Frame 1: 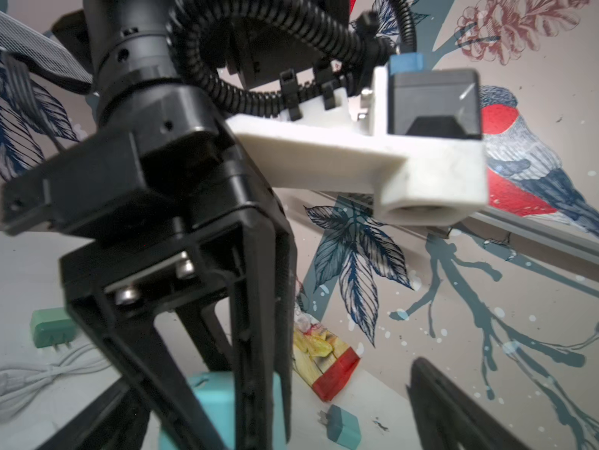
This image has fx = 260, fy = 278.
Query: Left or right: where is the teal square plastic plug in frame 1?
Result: Left.
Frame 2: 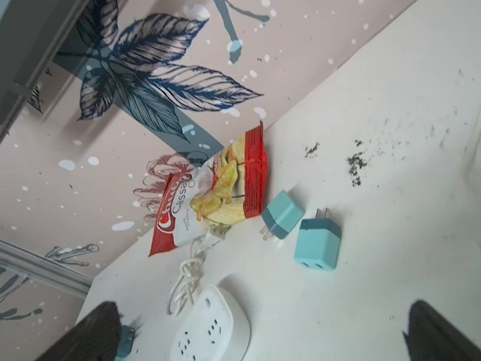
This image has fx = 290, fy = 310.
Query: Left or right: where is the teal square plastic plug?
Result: Right.
